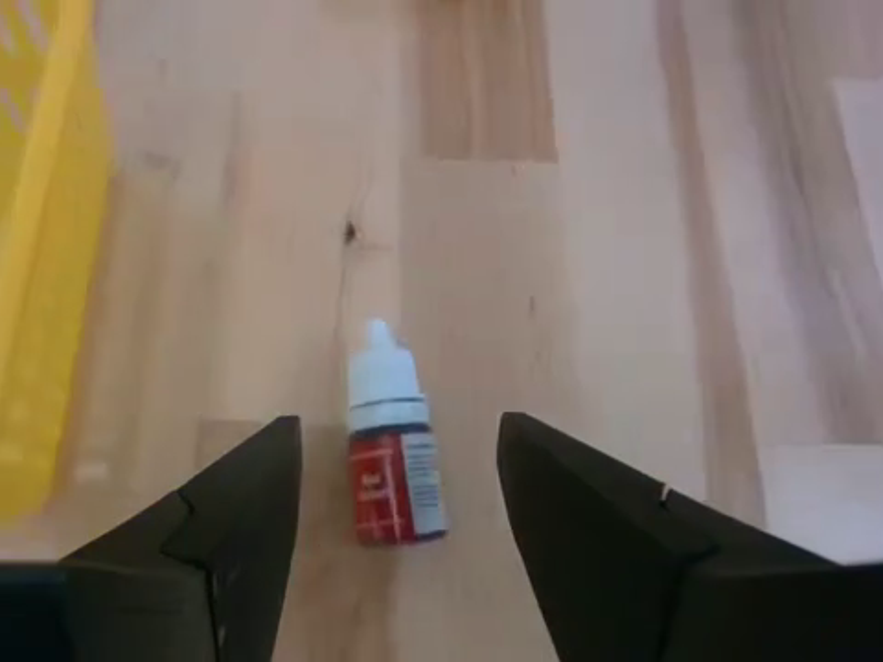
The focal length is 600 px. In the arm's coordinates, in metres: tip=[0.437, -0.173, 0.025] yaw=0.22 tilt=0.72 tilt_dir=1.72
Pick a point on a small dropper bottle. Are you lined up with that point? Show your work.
Small dropper bottle: pixel (392, 451)
Spot straight below the gripper: (400, 452)
Offset right in the image ≈ -0.001 m
Offset up in the image ≈ 0.000 m
Image right, in the arm's axes = (cos(yaw), sin(yaw)) = (cos(0.22), sin(0.22)) = (0.976, 0.218)
Image up, in the arm's axes = (-sin(yaw), cos(yaw)) = (-0.218, 0.976)
Move = offset right · image right + offset up · image up = -0.001 · (0.976, 0.218) + 0.000 · (-0.218, 0.976) = (-0.001, 0.000) m
New position = tip + move = (0.437, -0.173) + (-0.001, 0.000) = (0.436, -0.173) m
Distance to move = √((-0.001)² + 0.000²) = 0.001 m
Lined up (within 0.02 m)? 0.001 < 0.02, so yes
